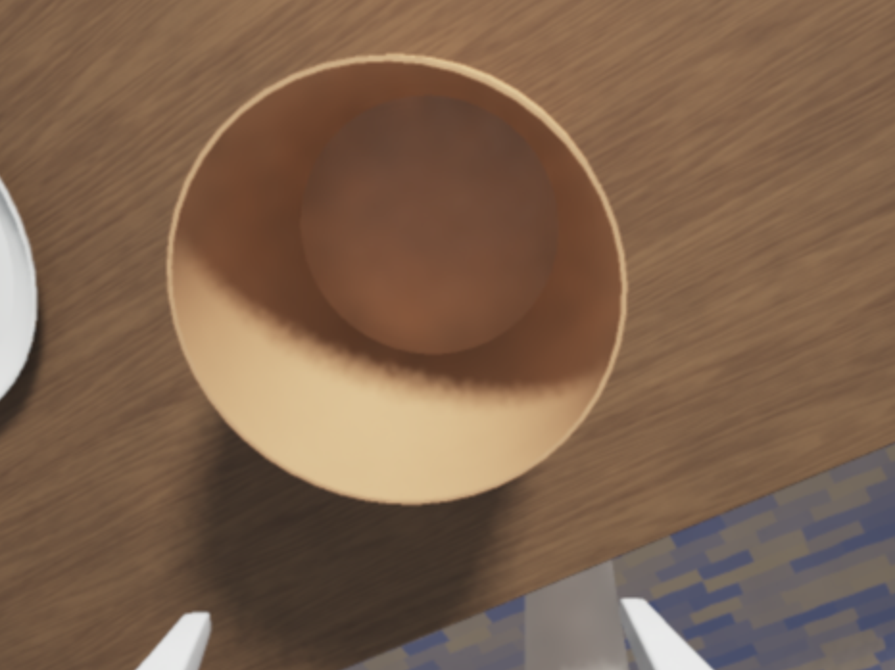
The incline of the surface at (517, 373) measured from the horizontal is 78°.
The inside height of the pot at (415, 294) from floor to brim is 0.098 m.
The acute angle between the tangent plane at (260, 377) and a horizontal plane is 86°.
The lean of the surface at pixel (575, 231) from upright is 15°.
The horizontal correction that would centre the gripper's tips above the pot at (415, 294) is 0.042 m.
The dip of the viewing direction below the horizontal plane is 70°.
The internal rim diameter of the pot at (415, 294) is 0.136 m.
